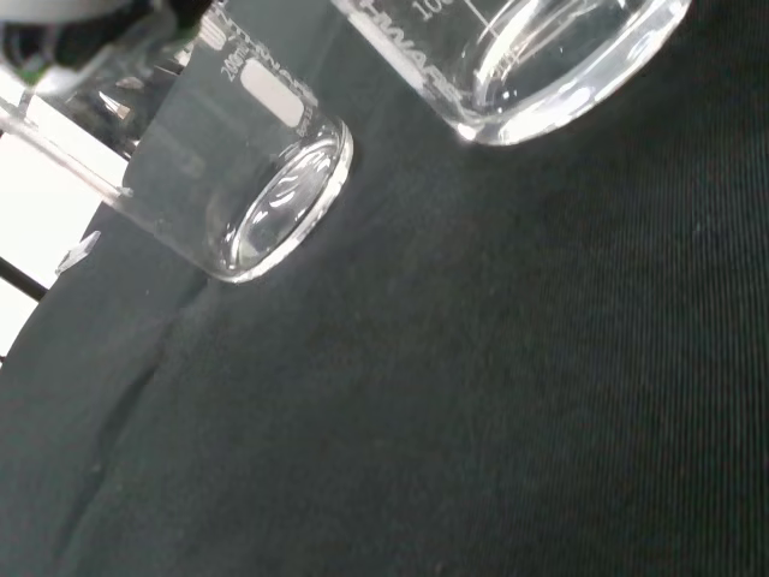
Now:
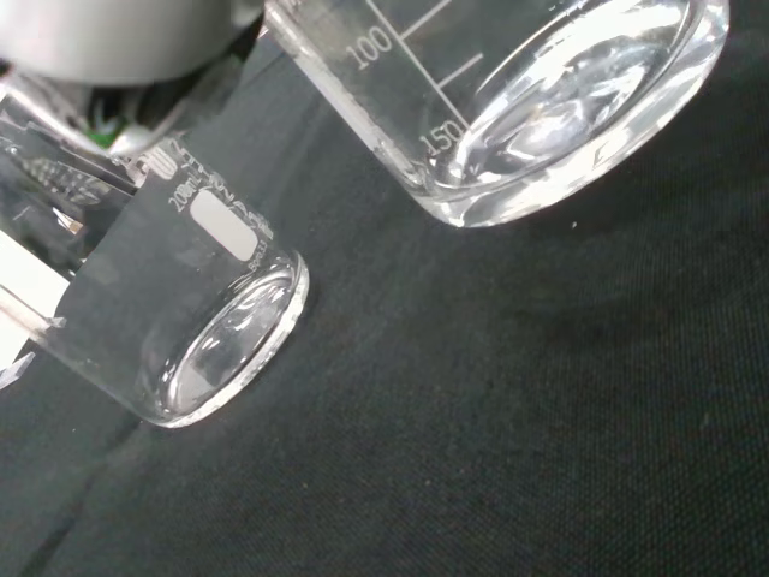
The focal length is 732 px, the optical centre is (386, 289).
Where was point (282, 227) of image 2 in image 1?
[326, 95]
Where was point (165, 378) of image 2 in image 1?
[227, 238]
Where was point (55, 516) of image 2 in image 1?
[141, 361]
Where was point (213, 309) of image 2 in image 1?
[267, 176]
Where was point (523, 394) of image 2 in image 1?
[544, 224]
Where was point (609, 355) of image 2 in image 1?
[620, 184]
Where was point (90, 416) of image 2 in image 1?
[160, 279]
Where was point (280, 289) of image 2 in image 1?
[326, 156]
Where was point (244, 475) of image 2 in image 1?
[305, 313]
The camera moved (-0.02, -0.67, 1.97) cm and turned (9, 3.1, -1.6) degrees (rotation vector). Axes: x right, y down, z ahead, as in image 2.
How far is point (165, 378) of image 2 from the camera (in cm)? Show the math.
Match in image 1: (227, 238)
Lens distortion: small
With the camera's turn undone = (227, 238) rotated by (-9, -3.1, 1.6) degrees = (185, 348)
Parallax in y = 348 - 378 = -30 px
Pixels from centre = 348 - 289 = 59 px
Depth = (focal length · move down - pixels from centre · move ahead) / parallax = (732 · (-0.67) - 59 · 1.97) / (-30) = (-490.44 - 116.23) / (-30) = -606.67 / (-30) = 20.2 cm
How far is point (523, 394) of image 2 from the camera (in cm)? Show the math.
Match in image 1: (544, 224)
Lens distortion: small
With the camera's turn undone = (544, 224) rotated by (-9, -3.1, 1.6) degrees = (503, 343)
Parallax in y = 343 - 394 = -51 px
Pixels from centre = 343 - 289 = 54 px
Depth = (focal length · move down - pixels from centre · move ahead) / parallax = (732 · (-0.67) - 54 · 1.97) / (-51) = (-490.44 - 106.38) / (-51) = -596.82 / (-51) = 11.7 cm
